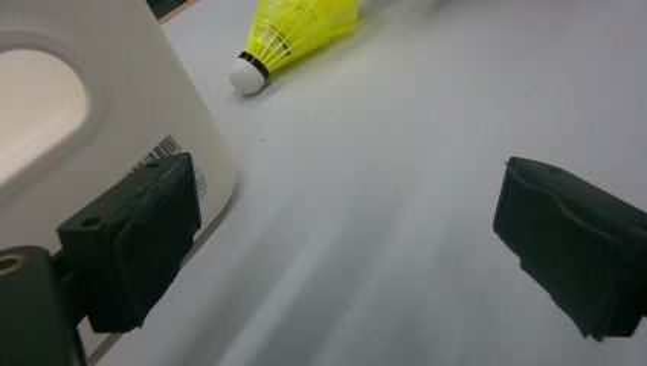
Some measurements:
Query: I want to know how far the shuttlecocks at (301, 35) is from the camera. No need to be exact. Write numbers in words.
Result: Two hundred fifty millimetres.
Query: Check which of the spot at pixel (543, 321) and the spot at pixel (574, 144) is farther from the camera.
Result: The spot at pixel (574, 144).
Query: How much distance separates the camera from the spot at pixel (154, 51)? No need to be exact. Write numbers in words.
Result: One hundred twenty-five millimetres.
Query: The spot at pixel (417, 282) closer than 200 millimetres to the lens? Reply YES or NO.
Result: YES.
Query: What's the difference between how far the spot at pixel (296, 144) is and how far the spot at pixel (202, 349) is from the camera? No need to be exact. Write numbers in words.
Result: Seventy millimetres.
